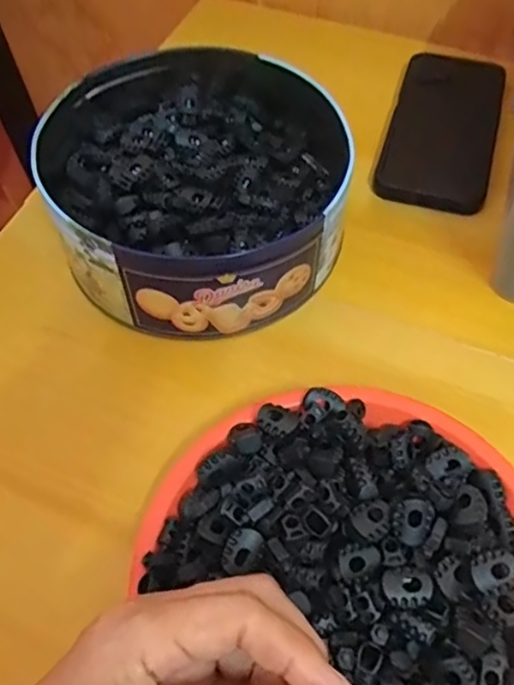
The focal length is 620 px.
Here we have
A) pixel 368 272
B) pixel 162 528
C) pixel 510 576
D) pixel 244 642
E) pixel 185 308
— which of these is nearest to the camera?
pixel 244 642

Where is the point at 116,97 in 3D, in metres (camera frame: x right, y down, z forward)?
(-0.097, -0.170, 0.427)

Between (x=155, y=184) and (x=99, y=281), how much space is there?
0.229 ft

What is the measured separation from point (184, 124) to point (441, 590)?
31.3 cm

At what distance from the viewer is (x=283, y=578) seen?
0.890 feet

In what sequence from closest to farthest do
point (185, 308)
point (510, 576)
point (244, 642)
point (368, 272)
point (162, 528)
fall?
point (244, 642)
point (510, 576)
point (162, 528)
point (185, 308)
point (368, 272)

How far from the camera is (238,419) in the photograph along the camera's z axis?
0.328 metres

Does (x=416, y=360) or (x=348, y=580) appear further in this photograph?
(x=416, y=360)

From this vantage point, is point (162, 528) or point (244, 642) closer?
point (244, 642)

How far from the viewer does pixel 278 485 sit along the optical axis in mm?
289

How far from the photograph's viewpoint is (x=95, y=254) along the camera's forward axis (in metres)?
0.341

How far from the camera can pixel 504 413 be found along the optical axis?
0.355 m

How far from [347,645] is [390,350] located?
0.584ft

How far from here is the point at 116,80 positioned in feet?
1.385

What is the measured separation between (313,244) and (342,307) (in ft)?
0.216

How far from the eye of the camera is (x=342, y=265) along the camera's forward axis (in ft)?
1.354

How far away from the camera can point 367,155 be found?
0.461 m

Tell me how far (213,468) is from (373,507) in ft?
0.257

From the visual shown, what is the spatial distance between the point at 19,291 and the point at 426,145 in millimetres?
311

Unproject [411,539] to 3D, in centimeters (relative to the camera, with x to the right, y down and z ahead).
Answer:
(7.1, 9.0, 28.2)

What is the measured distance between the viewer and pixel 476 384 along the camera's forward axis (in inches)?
14.56

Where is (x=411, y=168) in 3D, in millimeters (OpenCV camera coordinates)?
(114, -128, 453)

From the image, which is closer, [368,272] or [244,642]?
[244,642]
